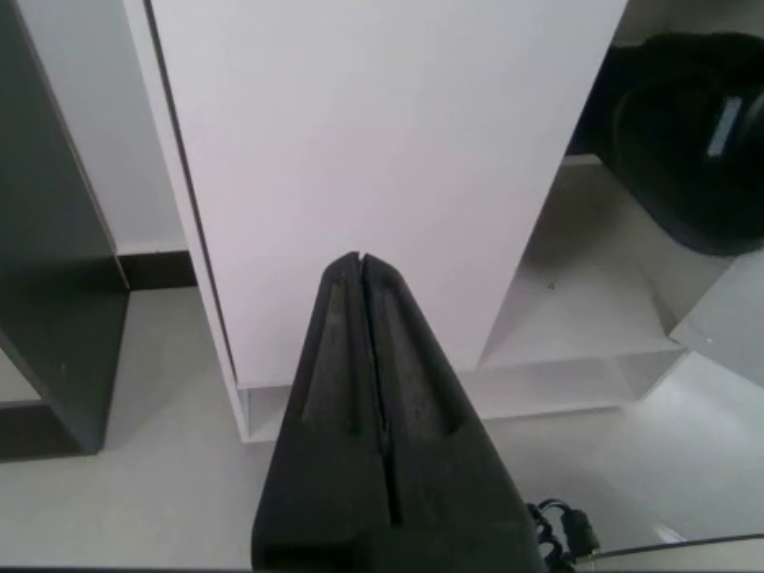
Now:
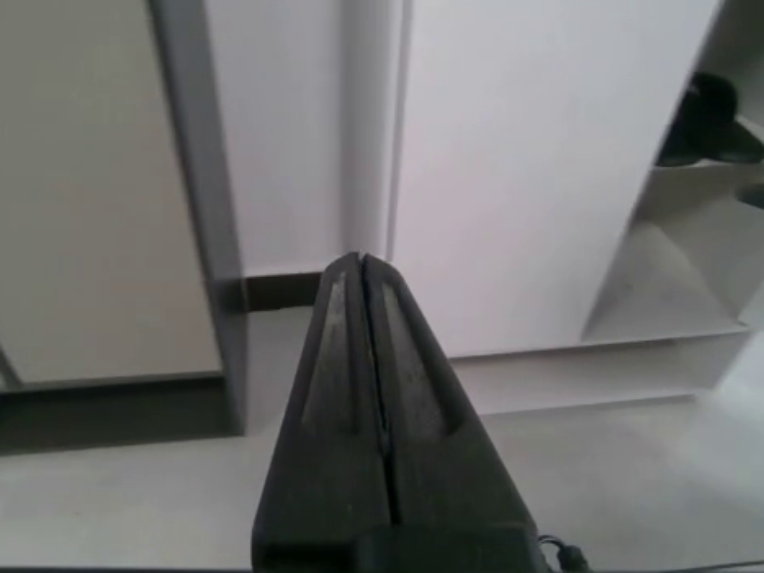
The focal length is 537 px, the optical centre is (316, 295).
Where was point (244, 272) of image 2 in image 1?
[115, 250]
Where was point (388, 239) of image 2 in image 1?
[208, 262]
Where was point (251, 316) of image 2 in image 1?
[132, 296]
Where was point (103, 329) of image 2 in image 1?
out of view
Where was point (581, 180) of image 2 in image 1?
[461, 194]
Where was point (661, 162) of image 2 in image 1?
[586, 156]
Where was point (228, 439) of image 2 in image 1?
[80, 454]
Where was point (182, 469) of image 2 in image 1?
[22, 491]
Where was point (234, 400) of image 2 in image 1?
[69, 423]
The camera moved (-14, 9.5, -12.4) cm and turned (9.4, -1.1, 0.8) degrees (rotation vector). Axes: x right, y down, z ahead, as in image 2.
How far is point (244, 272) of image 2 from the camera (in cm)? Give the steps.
Match in image 1: (115, 250)
Lens distortion: small
Corrected for the turn = (115, 250) rotated by (-9.4, 1.1, -0.8) degrees = (127, 341)
Disparity in x = 127 - 244 = -117 px
Pixels from centre = 127 - 316 = -189 px
Depth = (focal length * move right - pixels from centre * move ahead) / disparity = (537 * (-14) - (-189) * (-12.4)) / (-117) = (-7518 - 2343.6) / (-117) = -9861.6 / (-117) = 84.3 cm
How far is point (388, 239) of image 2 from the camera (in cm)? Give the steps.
Match in image 1: (208, 262)
Lens distortion: small
Corrected for the turn = (208, 262) rotated by (-9.4, 1.1, -0.8) degrees = (219, 352)
Disparity in x = 219 - 388 = -169 px
Pixels from centre = 219 - 316 = -97 px
Depth = (focal length * move right - pixels from centre * move ahead) / disparity = (537 * (-14) - (-97) * (-12.4)) / (-169) = (-7518 - 1202.8) / (-169) = -8720.8 / (-169) = 51.6 cm
